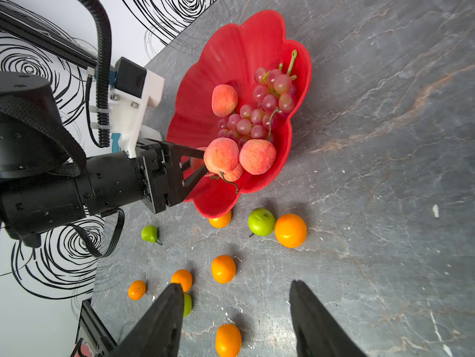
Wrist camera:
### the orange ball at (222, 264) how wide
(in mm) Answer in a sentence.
The real width of the orange ball at (222, 264) is roughly 31 mm.

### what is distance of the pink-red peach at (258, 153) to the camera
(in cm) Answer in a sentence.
The pink-red peach at (258, 153) has a depth from the camera of 21.5 cm.

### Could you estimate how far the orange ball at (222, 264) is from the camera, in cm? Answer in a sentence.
The orange ball at (222, 264) has a depth from the camera of 25.1 cm.

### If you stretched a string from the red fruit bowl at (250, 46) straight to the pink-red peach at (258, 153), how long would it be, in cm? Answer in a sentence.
A straight line from the red fruit bowl at (250, 46) to the pink-red peach at (258, 153) would be 15.8 cm long.

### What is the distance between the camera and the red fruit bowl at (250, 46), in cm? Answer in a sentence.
The camera is separated from the red fruit bowl at (250, 46) by 27.6 cm.

